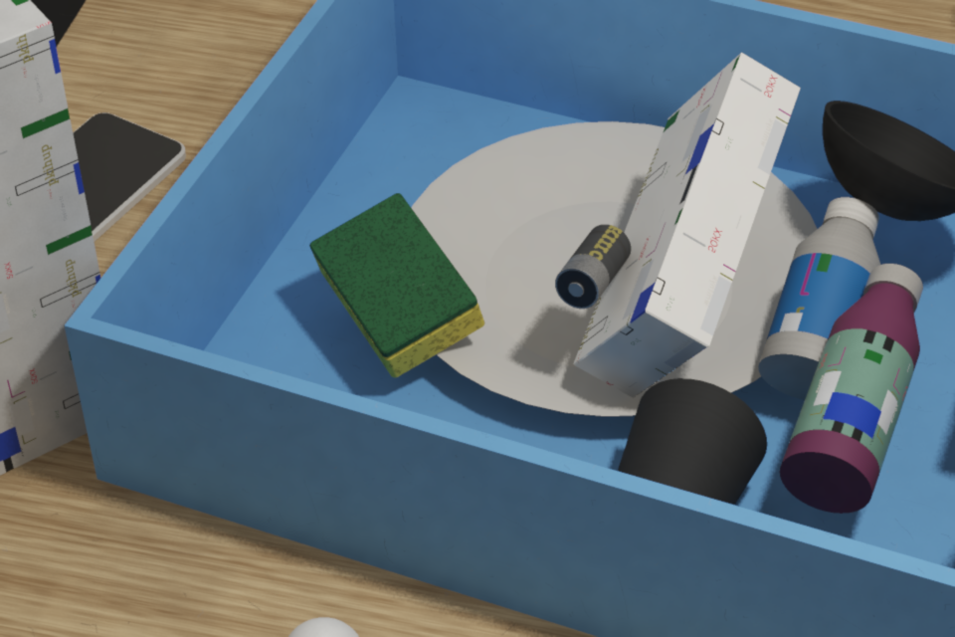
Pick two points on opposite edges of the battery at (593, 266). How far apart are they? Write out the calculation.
Physical size ≈ 2.5 cm
Edges: (574, 253), (611, 279)
Size in the image = √((611 − 574)² + (279 − 253)²) = 45 px
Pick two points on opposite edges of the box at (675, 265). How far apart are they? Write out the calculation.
Physical size ≈ 20.1 cm
Edges: (626, 393), (754, 61)
Size in the image = √((754 − 626)² + (393 − 61)²) = 356 px
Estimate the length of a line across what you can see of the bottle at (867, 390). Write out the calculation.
Physical size ≈ 4.7 cm
Edges: (816, 372), (902, 402)
Size in the image = √((902 − 816)² + (402 − 372)²) = 91 px
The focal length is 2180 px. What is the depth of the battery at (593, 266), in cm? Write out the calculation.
Depth = focal length × physical size / size in the image = 2180 × 2.5 / 45 = 121.1 cm
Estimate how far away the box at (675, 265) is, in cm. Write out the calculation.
Depth = focal length × physical size / size in the image = 2180 × 20.1 / 356 = 123.1 cm
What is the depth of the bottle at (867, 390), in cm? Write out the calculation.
Depth = focal length × physical size / size in the image = 2180 × 4.7 / 91 = 112.6 cm
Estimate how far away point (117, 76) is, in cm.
148.1
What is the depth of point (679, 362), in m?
1.177
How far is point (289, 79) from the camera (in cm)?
130.2
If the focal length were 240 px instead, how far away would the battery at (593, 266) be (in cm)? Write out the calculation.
Depth = focal length × physical size / size in the image = 240 × 2.5 / 45 = 13.3 cm
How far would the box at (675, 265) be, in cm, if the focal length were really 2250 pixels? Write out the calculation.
Depth = focal length × physical size / size in the image = 2250 × 20.1 / 356 = 127.0 cm
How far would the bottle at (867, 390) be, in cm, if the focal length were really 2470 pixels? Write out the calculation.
Depth = focal length × physical size / size in the image = 2470 × 4.7 / 91 = 127.6 cm
